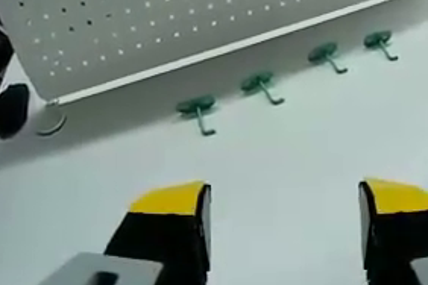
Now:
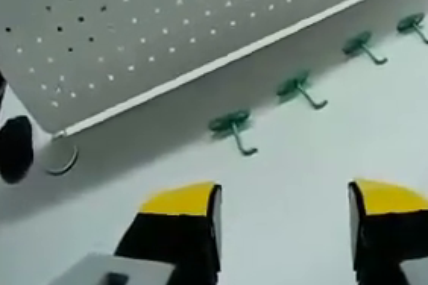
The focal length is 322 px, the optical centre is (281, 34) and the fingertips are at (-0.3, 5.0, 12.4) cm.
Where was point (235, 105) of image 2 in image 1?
[202, 93]
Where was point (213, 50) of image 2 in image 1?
[194, 45]
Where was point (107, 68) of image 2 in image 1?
[100, 50]
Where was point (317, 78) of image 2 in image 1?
[280, 78]
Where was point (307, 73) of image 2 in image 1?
[271, 73]
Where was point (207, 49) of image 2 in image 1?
[189, 43]
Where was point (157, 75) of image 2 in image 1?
[143, 60]
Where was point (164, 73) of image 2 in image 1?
[149, 60]
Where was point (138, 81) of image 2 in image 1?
[126, 64]
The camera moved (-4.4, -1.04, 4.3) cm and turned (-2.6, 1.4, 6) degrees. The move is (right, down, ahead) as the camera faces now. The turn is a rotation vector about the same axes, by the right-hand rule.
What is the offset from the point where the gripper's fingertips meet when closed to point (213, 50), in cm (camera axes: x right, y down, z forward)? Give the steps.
Same point in image 1: (194, 45)
Lens distortion: small
With the camera's turn undone = (194, 45) rotated by (2.6, -1.4, -6) degrees = (186, 40)
Disparity in x = 186 - 213 = -27 px
Pixels from centre = 186 - 281 = -95 px
Depth = (focal length * move right - pixels from centre * move ahead) / disparity = (322 * (-4.4) - (-95) * 4.3) / (-27) = (-1416.8 - (-408.5)) / (-27) = -1008.3 / (-27) = 37.3 cm
Right of the camera = (x - centre x) * depth / focal length = (213 - 281) * 37.3 / 322 = -7.9 cm
Down from the camera = (y - centre y) * depth / focal length = (50 - 34) * 37.3 / 322 = 1.9 cm
Offset = (right, down, depth) - fingertips = (-7.9, 1.9, 37.3) - (-0.3, 5.0, 12.4) = (-7.6, -3.1, 24.9) cm
Is that point where the fingertips would close? no
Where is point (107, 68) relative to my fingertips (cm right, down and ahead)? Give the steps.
Same point in image 1: (100, 50)
Lens distortion: too large to triangulate
Depth by eye: about 30.9 cm
Right of the camera: about -18.7 cm
Down from the camera: about 3.7 cm
Offset = (right, down, depth) - fingertips = (-18.7, 3.7, 30.9) - (-0.3, 5.0, 12.4) = (-18.4, -1.3, 18.5) cm
Is that point where the fingertips would close? no
